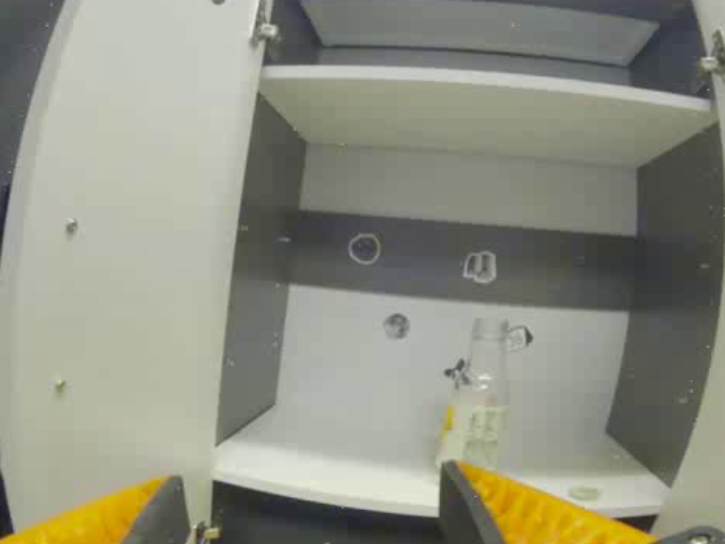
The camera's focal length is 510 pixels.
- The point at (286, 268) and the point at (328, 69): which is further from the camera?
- the point at (286, 268)
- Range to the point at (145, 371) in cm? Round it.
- 31cm
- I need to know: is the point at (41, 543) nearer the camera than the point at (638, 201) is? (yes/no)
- yes
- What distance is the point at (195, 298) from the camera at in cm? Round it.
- 38cm
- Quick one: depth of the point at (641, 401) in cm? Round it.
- 57cm
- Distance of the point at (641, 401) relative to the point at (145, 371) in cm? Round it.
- 60cm
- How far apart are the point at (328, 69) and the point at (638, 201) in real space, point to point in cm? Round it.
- 52cm
